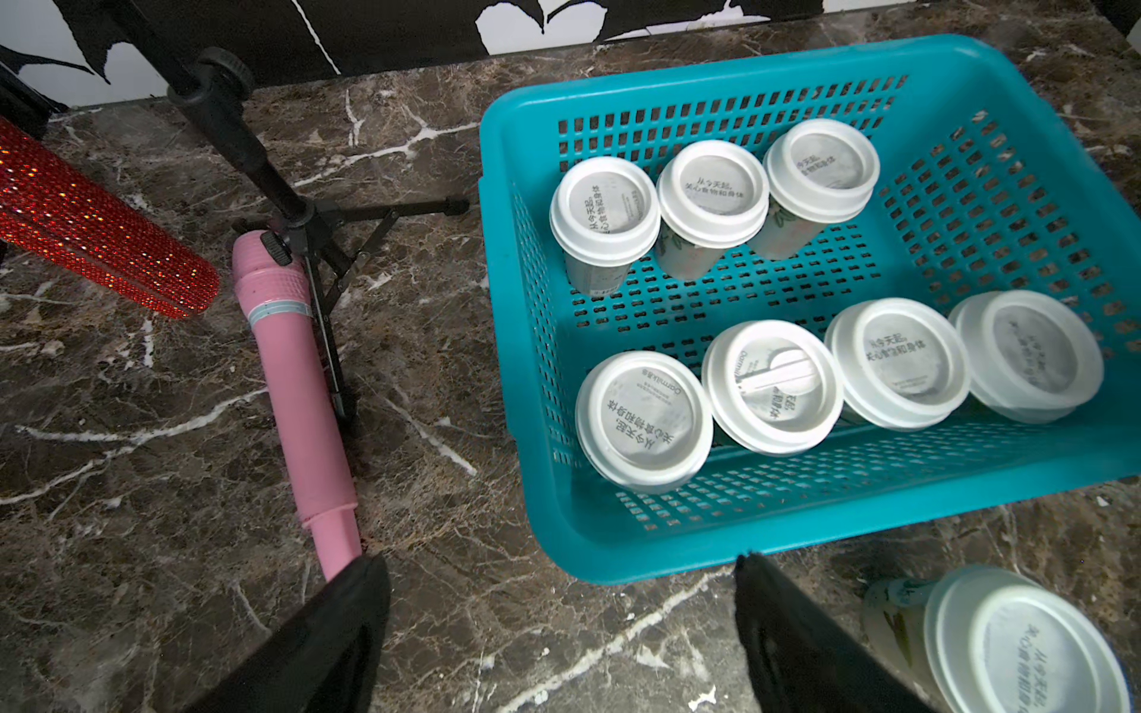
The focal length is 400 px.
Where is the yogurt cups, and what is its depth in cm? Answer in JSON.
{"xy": [643, 420], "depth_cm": 20.6}
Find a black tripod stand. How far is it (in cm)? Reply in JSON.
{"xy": [249, 149], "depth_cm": 20.3}
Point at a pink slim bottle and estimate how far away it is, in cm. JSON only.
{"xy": [289, 369], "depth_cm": 26.2}
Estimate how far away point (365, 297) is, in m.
0.317
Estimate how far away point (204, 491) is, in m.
0.267
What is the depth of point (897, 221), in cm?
32.8
